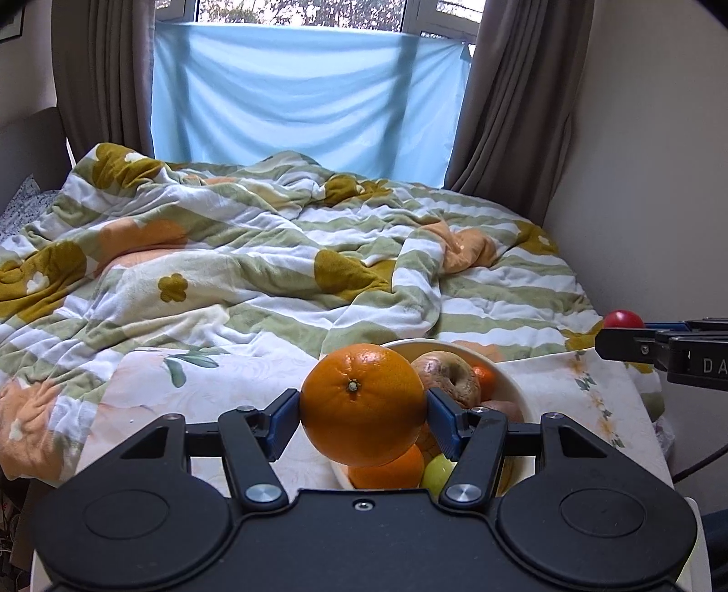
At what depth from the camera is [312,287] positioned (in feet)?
2.178

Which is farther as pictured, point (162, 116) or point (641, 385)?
point (162, 116)

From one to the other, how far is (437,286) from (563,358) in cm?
37.9

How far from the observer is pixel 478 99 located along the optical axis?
1.010 metres

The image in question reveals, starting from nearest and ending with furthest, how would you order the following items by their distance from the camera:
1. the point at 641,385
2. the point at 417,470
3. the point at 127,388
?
the point at 417,470 < the point at 127,388 < the point at 641,385

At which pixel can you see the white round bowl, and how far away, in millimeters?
(513, 390), 298 millimeters

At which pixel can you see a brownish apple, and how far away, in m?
(448, 378), 0.261 m

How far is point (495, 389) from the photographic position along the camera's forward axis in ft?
1.007

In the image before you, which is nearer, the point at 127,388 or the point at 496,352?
the point at 127,388

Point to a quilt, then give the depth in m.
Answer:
(272, 254), 0.682 m

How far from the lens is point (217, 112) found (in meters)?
1.097

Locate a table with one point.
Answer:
(257, 377)

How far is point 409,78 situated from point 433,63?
0.118 meters

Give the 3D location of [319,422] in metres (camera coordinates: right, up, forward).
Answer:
(-0.017, -0.039, 0.122)

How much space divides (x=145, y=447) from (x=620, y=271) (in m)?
1.135

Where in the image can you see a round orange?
(362, 405)

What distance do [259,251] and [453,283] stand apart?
450 mm

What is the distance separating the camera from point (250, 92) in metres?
1.063

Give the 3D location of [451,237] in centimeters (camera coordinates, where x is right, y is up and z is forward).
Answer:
(22.6, 20.7, 83.7)

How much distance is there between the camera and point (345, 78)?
106.6cm

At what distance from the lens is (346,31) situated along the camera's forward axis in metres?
0.927

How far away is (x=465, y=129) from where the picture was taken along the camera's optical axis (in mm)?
1113
